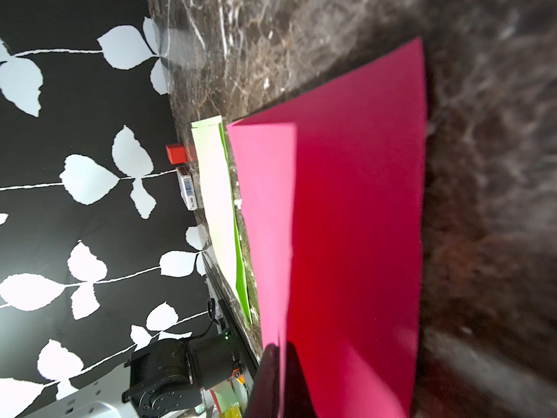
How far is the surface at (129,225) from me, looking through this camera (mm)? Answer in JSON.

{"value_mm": 554}

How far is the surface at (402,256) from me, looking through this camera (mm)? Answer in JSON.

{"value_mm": 66}

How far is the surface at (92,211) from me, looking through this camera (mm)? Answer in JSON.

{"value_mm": 518}

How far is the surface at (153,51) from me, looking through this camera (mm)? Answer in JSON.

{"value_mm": 513}

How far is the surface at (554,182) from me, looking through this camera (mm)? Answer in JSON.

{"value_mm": 39}

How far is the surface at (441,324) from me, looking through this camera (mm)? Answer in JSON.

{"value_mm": 62}

